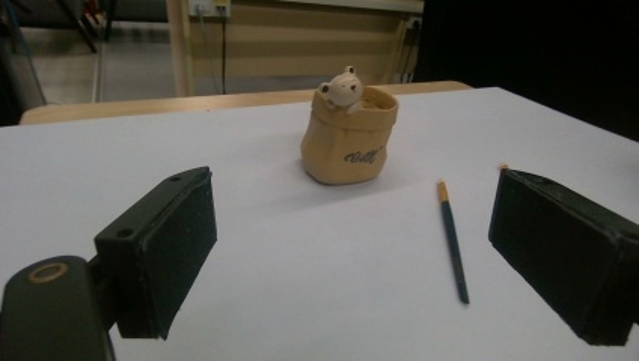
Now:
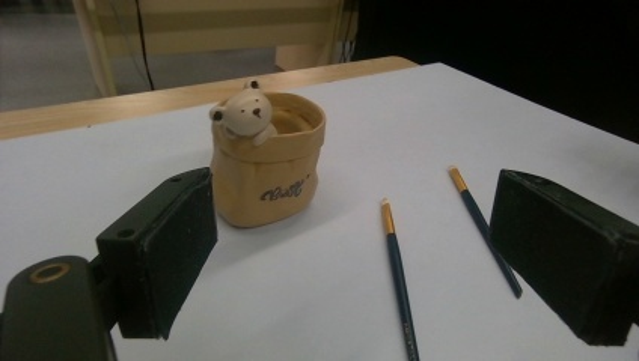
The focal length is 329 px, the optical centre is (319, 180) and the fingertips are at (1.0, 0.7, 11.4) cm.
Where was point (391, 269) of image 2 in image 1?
[444, 223]
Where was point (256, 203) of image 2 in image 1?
[340, 163]
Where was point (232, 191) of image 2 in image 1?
[323, 152]
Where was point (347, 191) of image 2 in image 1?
[409, 171]
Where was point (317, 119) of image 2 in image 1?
[390, 105]
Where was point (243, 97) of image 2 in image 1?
[343, 77]
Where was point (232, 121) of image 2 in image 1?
[335, 93]
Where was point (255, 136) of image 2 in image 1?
[348, 107]
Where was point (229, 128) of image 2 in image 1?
[331, 100]
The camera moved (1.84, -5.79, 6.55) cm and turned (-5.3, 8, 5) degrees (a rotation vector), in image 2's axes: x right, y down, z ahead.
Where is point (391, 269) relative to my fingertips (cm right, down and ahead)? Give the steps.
Match in image 1: (444, 223)
Lens distortion: small
Without the rotation = (444, 223) rotated by (5.3, -8, -5) degrees = (395, 183)
Disparity in y = 183 - 269 = -86 px
Pixels from centre = 183 - 180 = 3 px
Depth = (focal length * move down - pixels from centre * move ahead) / disparity = (329 * (-5.79) - 3 * 6.55) / (-86) = (-1904.91 - 19.65) / (-86) = -1924.56 / (-86) = 22.4 cm
Right of the camera = (x - centre x) * depth / focal length = (391 - 319) * 22.4 / 329 = 4.9 cm
Down from the camera = (y - centre y) * depth / focal length = (269 - 180) * 22.4 / 329 = 6.1 cm
Offset = (right, down, depth) - fingertips = (4.9, 6.1, 22.4) - (1.0, 0.7, 11.4) = (3.9, 5.4, 11.0) cm
Between the fingers? no
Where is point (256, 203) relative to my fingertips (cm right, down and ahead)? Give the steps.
Match in image 1: (340, 163)
Lens distortion: small
Without the rotation = (340, 163) rotated by (5.3, -8, -5) degrees = (291, 132)
Disparity in y = 132 - 203 = -71 px
Pixels from centre = 132 - 180 = -48 px
Depth = (focal length * move down - pixels from centre * move ahead) / disparity = (329 * (-5.79) - (-48) * 6.55) / (-71) = (-1904.91 - (-314.4)) / (-71) = -1590.51 / (-71) = 22.4 cm
Right of the camera = (x - centre x) * depth / focal length = (256 - 319) * 22.4 / 329 = -4.3 cm
Down from the camera = (y - centre y) * depth / focal length = (203 - 180) * 22.4 / 329 = 1.6 cm
Offset = (right, down, depth) - fingertips = (-4.3, 1.6, 22.4) - (1.0, 0.7, 11.4) = (-5.3, 0.9, 11.0) cm
Between the fingers? no
